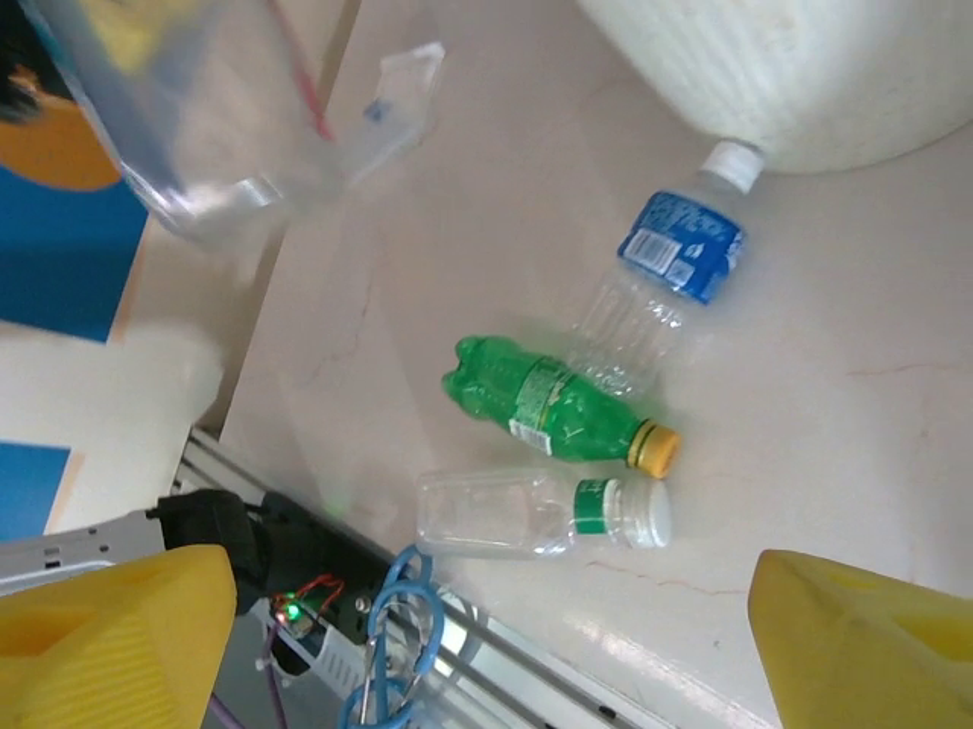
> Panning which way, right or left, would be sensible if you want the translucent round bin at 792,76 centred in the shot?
right
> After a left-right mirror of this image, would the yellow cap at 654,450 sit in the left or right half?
left
